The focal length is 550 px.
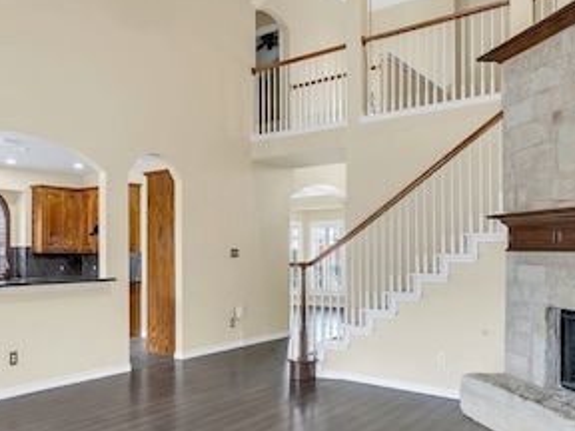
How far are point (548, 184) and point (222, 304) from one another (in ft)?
13.8

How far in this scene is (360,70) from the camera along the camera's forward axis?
6.97m

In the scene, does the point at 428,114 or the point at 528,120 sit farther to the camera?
the point at 428,114

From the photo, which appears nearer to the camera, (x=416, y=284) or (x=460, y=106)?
(x=416, y=284)

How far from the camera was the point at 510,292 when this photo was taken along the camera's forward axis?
4521mm

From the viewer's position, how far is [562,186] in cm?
403

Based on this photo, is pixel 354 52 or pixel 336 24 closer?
pixel 354 52

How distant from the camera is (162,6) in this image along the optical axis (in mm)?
6404

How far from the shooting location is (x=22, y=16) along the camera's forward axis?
190 inches

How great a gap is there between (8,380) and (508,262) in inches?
171

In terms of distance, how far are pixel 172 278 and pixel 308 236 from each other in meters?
7.53

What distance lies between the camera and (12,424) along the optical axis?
12.6 feet

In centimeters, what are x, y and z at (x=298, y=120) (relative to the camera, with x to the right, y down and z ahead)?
(10, -135, 820)

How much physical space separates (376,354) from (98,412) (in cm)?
270

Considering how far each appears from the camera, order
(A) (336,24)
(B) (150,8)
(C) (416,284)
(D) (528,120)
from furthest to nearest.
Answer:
(A) (336,24) → (B) (150,8) → (C) (416,284) → (D) (528,120)

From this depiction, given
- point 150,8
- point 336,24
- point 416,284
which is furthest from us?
point 336,24

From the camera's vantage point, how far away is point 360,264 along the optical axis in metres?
6.09

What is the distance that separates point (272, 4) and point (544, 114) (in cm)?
552

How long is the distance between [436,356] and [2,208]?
6861 mm

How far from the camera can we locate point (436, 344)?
16.9ft

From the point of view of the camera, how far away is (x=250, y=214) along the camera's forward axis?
25.2ft

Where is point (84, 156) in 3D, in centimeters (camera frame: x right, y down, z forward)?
(-206, -59, 534)

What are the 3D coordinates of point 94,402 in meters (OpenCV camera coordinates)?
(-1.70, 1.64, 4.52)
